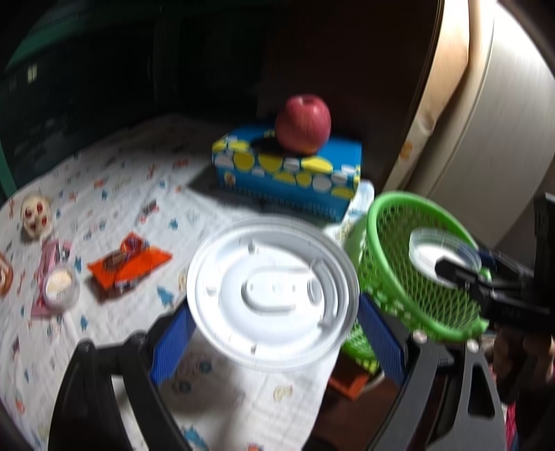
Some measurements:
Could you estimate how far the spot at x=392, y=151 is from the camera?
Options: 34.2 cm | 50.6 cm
34.2 cm
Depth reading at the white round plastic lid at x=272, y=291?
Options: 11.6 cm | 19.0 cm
11.6 cm
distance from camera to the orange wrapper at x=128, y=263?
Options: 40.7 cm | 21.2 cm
21.2 cm
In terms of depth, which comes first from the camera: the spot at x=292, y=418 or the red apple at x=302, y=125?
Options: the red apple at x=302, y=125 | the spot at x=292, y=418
the spot at x=292, y=418
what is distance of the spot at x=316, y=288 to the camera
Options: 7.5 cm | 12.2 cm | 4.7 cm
12.2 cm
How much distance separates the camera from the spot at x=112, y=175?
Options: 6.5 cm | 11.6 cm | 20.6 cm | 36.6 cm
36.6 cm
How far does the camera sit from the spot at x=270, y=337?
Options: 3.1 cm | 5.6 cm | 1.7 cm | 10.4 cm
10.4 cm
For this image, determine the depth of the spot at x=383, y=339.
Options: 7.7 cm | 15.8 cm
7.7 cm
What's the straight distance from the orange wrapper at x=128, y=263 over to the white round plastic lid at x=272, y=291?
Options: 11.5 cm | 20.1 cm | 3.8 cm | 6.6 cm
20.1 cm
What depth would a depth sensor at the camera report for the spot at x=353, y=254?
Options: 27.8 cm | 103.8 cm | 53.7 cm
27.8 cm
